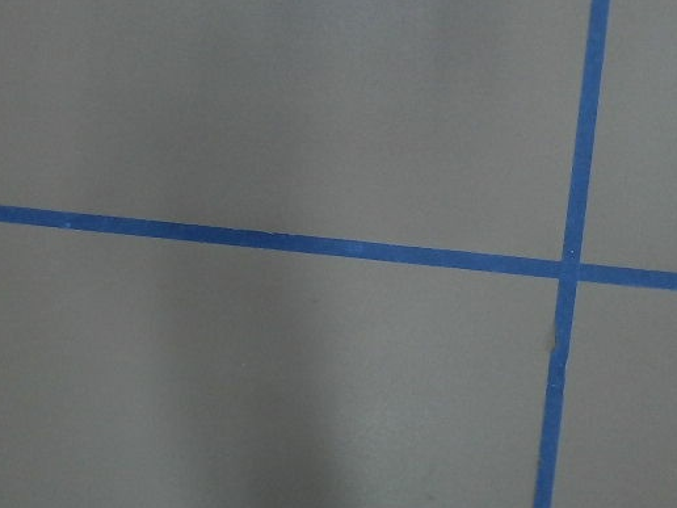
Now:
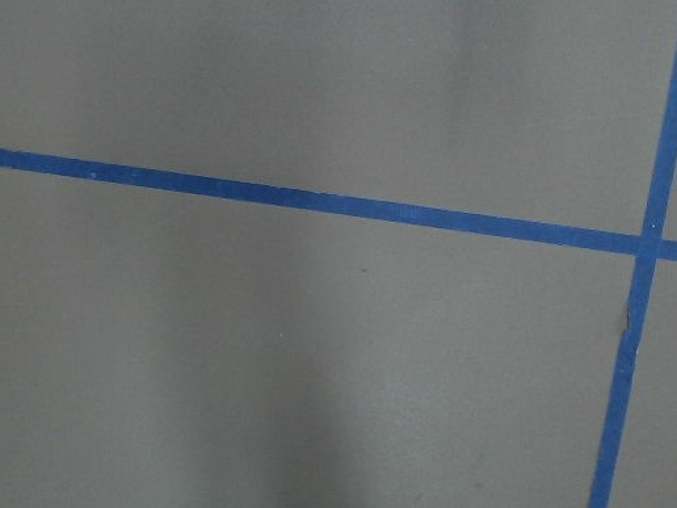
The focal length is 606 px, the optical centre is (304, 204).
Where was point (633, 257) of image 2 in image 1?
[556, 281]
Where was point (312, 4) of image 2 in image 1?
[260, 66]
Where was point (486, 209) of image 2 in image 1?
[422, 242]
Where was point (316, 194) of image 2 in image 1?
[271, 235]
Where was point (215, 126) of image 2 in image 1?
[178, 177]
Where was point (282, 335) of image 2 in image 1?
[245, 364]
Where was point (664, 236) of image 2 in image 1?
[582, 260]
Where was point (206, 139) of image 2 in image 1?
[170, 189]
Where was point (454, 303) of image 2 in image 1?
[399, 329]
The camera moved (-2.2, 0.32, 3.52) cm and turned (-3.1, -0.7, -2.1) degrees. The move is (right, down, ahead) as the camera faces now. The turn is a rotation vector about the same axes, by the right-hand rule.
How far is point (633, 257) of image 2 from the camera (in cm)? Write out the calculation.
Match in image 1: (556, 281)
Lens distortion: small
Corrected for the turn = (556, 281) rotated by (3.1, 0.7, 2.1) degrees = (561, 257)
Shift in x = 561 - 633 = -72 px
Pixels from centre = 561 - 304 = 257 px
Depth = (focal length · move right - pixels from centre · move ahead) / shift = (606 · (-2.2) - 257 · 3.52) / (-72) = (-1333.2 - 904.64) / (-72) = -2237.84 / (-72) = 31.1 cm
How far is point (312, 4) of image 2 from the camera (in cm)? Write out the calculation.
Match in image 1: (260, 66)
Lens distortion: small
Corrected for the turn = (260, 66) rotated by (3.1, 0.7, 2.1) degrees = (273, 30)
Shift in x = 273 - 312 = -39 px
Pixels from centre = 273 - 304 = -31 px
Depth = (focal length · move right - pixels from centre · move ahead) / shift = (606 · (-2.2) - (-31) · 3.52) / (-39) = (-1333.2 - (-109.12)) / (-39) = -1224.08 / (-39) = 31.4 cm
